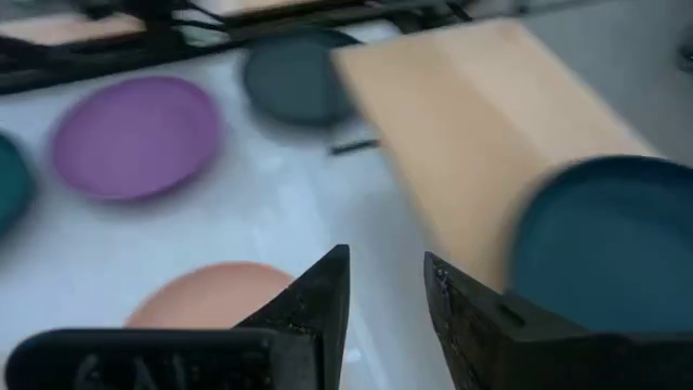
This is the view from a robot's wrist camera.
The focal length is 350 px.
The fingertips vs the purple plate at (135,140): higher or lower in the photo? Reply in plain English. In the photo, the fingertips appear lower than the purple plate at (135,140).
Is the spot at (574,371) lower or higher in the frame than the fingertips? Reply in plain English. In the frame, the spot at (574,371) appears lower than the fingertips.
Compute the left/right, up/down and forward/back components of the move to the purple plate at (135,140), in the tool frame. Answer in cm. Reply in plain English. The hand-frame displacement from the fingertips to the purple plate at (135,140) is 27.3 cm to the left, 3.0 cm down and 33.2 cm forward.
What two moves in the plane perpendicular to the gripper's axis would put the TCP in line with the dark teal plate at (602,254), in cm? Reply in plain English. To center the dark teal plate at (602,254) on the tool axis, the gripper moves 14.3 cm to the right and 5.0 cm down.
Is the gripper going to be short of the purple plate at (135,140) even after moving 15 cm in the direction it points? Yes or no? yes
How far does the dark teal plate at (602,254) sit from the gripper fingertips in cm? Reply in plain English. 17.5 cm, roughly.
